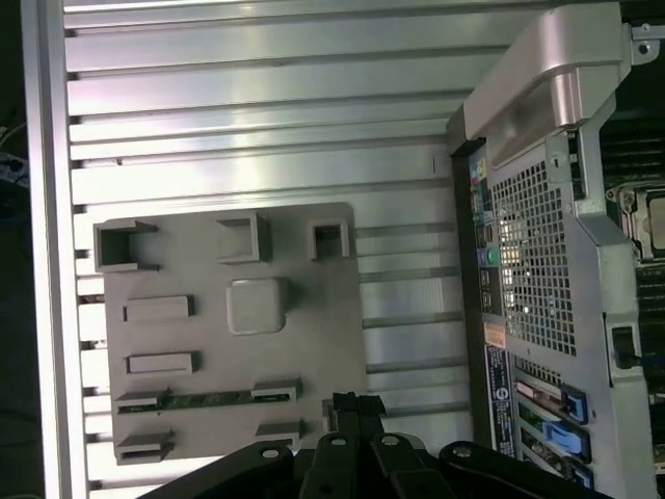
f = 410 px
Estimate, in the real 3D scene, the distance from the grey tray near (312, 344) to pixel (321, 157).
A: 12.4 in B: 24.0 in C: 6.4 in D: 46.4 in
C: 6.4 in

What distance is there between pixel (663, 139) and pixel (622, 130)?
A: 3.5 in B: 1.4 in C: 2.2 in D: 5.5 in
B: 1.4 in

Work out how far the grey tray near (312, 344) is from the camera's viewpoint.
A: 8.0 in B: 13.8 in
B: 13.8 in

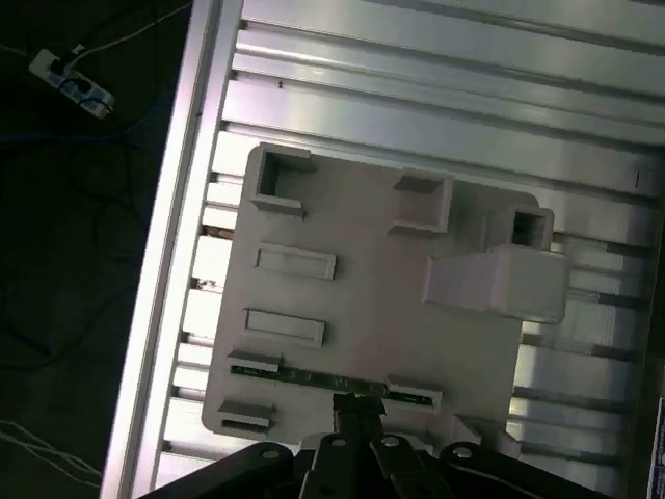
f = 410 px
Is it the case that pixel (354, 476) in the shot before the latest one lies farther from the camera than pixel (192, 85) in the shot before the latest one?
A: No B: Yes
A: No

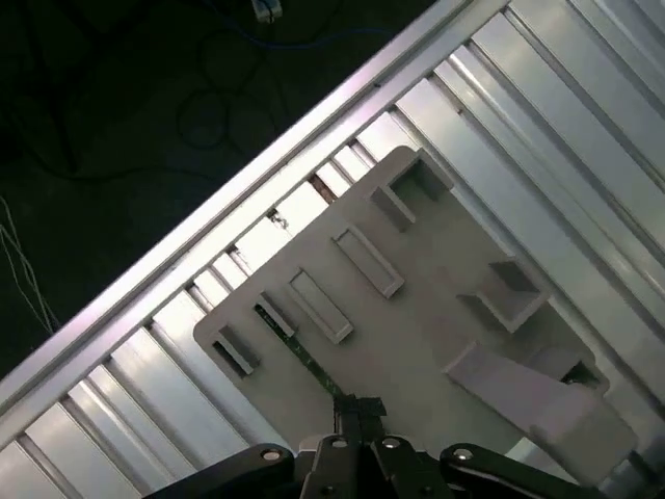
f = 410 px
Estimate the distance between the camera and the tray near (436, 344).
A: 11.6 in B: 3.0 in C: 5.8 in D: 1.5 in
A: 11.6 in

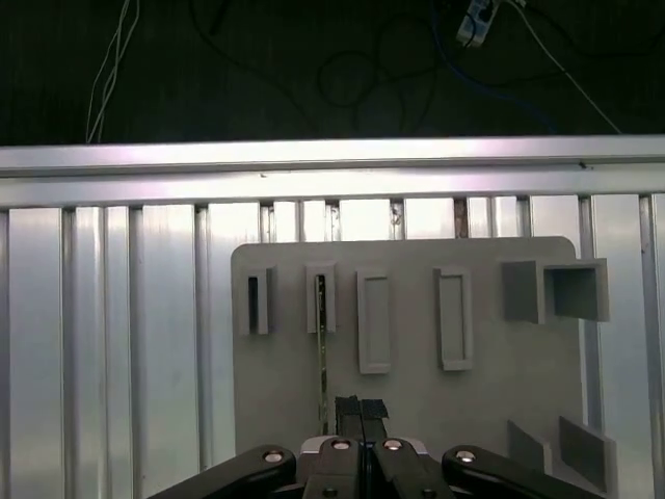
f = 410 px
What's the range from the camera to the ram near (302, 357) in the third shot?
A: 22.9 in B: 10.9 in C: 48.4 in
B: 10.9 in

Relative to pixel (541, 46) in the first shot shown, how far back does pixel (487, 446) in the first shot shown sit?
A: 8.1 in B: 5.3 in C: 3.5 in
B: 5.3 in

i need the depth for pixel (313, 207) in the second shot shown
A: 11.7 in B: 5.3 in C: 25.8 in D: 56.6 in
A: 11.7 in

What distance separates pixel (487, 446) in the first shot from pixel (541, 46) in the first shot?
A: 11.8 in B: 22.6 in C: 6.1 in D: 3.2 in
A: 11.8 in

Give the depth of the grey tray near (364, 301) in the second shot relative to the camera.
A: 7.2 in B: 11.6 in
B: 11.6 in

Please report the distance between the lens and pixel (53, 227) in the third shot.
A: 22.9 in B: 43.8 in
B: 43.8 in

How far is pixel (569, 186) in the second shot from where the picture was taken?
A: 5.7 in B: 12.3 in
B: 12.3 in

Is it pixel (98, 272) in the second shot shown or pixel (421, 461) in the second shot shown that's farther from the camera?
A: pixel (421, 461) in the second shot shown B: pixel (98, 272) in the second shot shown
B: pixel (98, 272) in the second shot shown

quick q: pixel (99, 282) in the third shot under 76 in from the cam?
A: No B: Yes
B: Yes

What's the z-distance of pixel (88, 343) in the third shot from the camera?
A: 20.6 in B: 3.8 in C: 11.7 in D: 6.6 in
C: 11.7 in

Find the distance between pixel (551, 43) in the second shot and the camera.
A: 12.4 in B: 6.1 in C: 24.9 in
A: 12.4 in

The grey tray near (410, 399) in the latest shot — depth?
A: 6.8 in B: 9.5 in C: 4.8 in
B: 9.5 in

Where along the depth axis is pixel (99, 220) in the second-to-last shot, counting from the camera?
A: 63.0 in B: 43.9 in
B: 43.9 in

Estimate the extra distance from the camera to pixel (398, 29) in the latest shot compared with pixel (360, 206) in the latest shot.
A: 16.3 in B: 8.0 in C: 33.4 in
C: 33.4 in

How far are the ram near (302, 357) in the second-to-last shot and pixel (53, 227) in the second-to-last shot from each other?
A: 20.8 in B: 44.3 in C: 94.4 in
B: 44.3 in

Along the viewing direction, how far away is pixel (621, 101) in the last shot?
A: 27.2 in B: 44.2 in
B: 44.2 in

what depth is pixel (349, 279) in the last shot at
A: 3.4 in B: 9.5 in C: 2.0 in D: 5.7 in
B: 9.5 in

